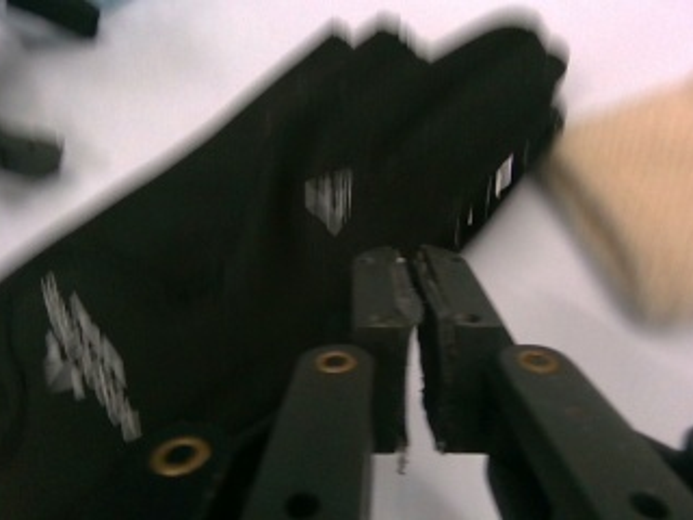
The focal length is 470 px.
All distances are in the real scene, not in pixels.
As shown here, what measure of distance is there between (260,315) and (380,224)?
51mm

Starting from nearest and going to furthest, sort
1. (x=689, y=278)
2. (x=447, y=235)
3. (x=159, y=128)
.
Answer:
(x=689, y=278) → (x=447, y=235) → (x=159, y=128)

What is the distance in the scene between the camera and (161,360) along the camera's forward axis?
159 mm

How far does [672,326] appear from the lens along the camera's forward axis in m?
0.136

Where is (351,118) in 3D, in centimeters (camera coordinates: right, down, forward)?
(0.2, -5.6, 18.6)

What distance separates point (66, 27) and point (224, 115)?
0.349ft

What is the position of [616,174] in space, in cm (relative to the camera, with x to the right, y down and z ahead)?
(8.7, -2.8, 14.8)

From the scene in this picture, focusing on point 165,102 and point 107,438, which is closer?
point 107,438

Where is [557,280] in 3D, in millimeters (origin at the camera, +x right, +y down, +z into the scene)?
(68, 7, 150)

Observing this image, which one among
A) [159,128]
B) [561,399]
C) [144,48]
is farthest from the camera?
[144,48]

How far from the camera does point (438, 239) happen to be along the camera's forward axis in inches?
6.19

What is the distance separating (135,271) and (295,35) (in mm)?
140

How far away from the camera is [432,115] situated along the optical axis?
0.582ft

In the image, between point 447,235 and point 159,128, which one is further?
point 159,128

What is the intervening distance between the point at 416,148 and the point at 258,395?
3.96 inches

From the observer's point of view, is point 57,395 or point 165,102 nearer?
point 57,395

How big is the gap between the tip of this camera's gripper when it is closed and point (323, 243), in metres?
0.060

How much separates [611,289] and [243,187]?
0.450 feet

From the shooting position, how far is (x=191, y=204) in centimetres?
18.9

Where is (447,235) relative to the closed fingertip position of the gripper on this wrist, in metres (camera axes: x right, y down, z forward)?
(0.021, -0.015, 0.045)

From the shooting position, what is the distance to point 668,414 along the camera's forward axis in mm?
126

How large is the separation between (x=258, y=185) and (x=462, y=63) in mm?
95

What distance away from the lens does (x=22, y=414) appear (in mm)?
158

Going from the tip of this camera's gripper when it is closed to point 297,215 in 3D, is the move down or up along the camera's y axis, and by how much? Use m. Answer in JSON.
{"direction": "up", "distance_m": 0.023}

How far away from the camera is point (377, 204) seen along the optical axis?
0.168 m

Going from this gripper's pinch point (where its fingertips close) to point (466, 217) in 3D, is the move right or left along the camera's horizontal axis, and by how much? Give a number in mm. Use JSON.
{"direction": "right", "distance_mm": 28}

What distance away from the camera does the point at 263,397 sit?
14.1 cm
